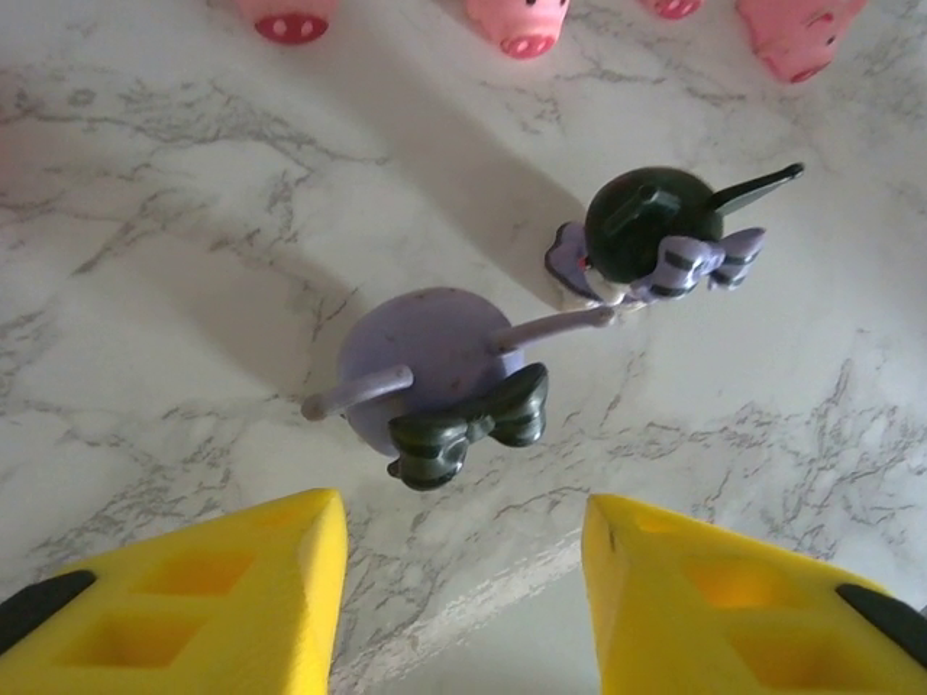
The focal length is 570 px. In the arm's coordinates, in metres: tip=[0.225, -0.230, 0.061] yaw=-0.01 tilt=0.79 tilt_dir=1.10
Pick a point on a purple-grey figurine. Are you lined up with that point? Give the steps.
Purple-grey figurine: at (436, 380)
Going straight down, the gripper lands at: (383, 495)
Gap right in the image ≈ -0.006 m, after correcting for the viewing angle (in raw pixels, the point is right of the landing spot)
Gap up in the image ≈ 0.024 m
Image right, in the arm's axes = (cos(yaw), sin(yaw)) = (cos(-0.01), sin(-0.01)) = (1.000, -0.010)
Image up, in the arm's axes = (-sin(yaw), cos(yaw)) = (0.010, 1.000)
Move = gap right · image right + gap up · image up = -0.006 · (1.000, -0.010) + 0.024 · (0.010, 1.000) = (-0.006, 0.024) m
New position = tip + move = (0.225, -0.230) + (-0.006, 0.024) = (0.219, -0.206) m
Distance to move = √((-0.006)² + 0.024²) = 0.025 m
Lined up (within 0.02 m)? 0.025 ≥ 0.02, so no
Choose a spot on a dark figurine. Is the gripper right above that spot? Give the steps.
Dark figurine: at (652, 238)
Going straight down, the gripper lands at: (383, 495)
Gap right in the image ≈ 0.048 m
Gap up in the image ≈ 0.060 m
Image right, in the arm's axes = (cos(yaw), sin(yaw)) = (cos(-0.01), sin(-0.01)) = (1.000, -0.010)
Image up, in the arm's axes = (-sin(yaw), cos(yaw)) = (0.010, 1.000)
Move = gap right · image right + gap up · image up = 0.048 · (1.000, -0.010) + 0.060 · (0.010, 1.000) = (0.049, 0.060) m
New position = tip + move = (0.225, -0.230) + (0.049, 0.060) = (0.274, -0.170) m
Distance to move = √(0.049² + 0.060²) = 0.077 m
Lined up (within 0.02 m)? 0.077 ≥ 0.02, so no
